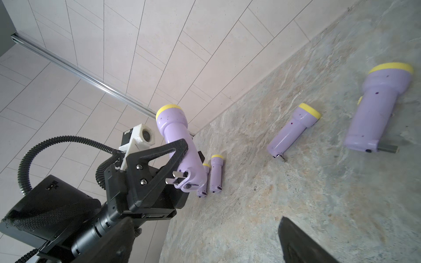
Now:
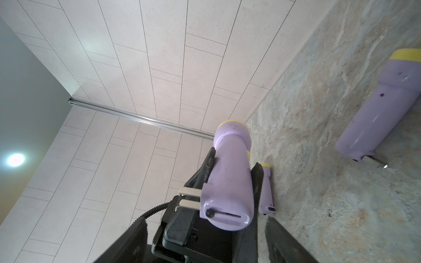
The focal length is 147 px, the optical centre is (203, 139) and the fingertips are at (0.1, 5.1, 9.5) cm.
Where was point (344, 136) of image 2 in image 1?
[272, 142]
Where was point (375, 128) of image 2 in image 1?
[285, 140]
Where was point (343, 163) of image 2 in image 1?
[268, 159]
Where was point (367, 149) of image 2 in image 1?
[280, 151]
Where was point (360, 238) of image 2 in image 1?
[267, 200]
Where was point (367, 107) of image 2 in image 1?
[285, 128]
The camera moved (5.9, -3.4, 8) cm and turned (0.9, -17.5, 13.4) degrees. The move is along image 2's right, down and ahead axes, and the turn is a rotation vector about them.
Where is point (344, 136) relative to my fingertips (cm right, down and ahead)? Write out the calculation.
Same point in image 1: (272, 142)
Lens distortion: small
With the camera's turn undone = (272, 142) rotated by (-0.9, 17.5, -13.4) degrees = (337, 119)
Shift in y = 119 - 136 = -17 px
Pixels from centre = 119 - 139 = -20 px
Depth = (focal length × move down - pixels from centre × move ahead) / shift = (147 × (-3.4) - (-20) × 8) / (-17) = (-499.8 - (-160)) / (-17) = -339.8 / (-17) = 20.0 cm
Right of the camera = (x - centre x) × depth / focal length = (344 - 203) × 20.0 / 147 = 19.2 cm
Down from the camera = (y - centre y) × depth / focal length = (136 - 139) × 20.0 / 147 = -0.4 cm
From the fingertips = (right, down, depth) - fingertips = (19.2, -0.4, 20.0) - (0.1, 5.1, 9.5) = (19.1, -5.5, 10.5) cm
Would closing now pinch that exact spot? no
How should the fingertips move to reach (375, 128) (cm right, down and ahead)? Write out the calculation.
Same point in image 1: (285, 140)
Lens distortion: small
With the camera's turn undone = (285, 140) rotated by (-0.9, 17.5, -13.4) degrees = (356, 113)
Shift in x = 356 - 375 = -19 px
Pixels from centre = 356 - 203 = 153 px
Depth = (focal length × move right - pixels from centre × move ahead) / shift = (147 × 5.9 - 153 × 8) / (-19) = (867.3 - 1224) / (-19) = -356.7 / (-19) = 18.8 cm
Right of the camera = (x - centre x) × depth / focal length = (375 - 203) × 18.8 / 147 = 22.0 cm
Down from the camera = (y - centre y) × depth / focal length = (128 - 139) × 18.8 / 147 = -1.4 cm
From the fingertips = (right, down, depth) - fingertips = (22.0, -1.4, 18.8) - (0.1, 5.1, 9.5) = (21.9, -6.5, 9.3) cm
Would closing now pinch that exact spot? no
